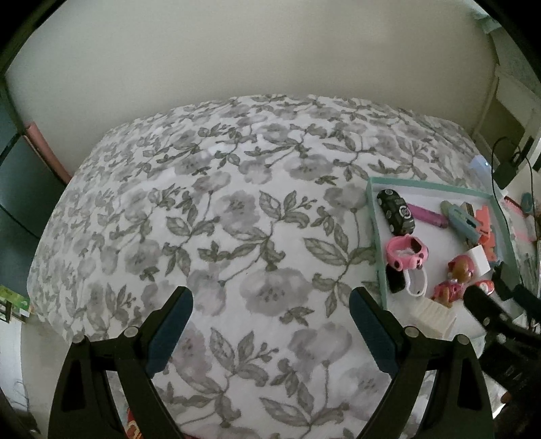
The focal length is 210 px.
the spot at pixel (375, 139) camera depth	333 mm
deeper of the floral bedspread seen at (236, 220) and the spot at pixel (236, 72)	the spot at pixel (236, 72)
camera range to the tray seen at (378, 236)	215 mm
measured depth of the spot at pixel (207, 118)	445 mm
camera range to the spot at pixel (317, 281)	230 mm
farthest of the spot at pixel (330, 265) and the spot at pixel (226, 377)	the spot at pixel (330, 265)
